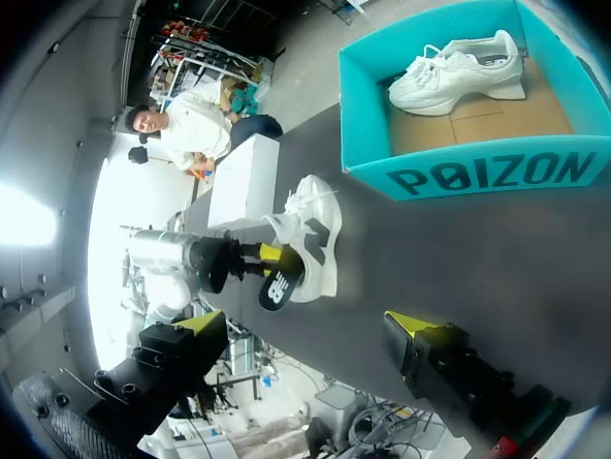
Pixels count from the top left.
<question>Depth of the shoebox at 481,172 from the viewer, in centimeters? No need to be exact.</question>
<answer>20 cm</answer>
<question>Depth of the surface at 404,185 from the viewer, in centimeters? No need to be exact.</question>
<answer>30 cm</answer>
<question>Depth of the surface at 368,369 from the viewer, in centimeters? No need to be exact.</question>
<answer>37 cm</answer>
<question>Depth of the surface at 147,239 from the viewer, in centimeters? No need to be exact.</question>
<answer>42 cm</answer>
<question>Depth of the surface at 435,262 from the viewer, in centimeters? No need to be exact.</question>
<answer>31 cm</answer>
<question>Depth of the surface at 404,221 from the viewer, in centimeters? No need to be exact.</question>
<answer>37 cm</answer>
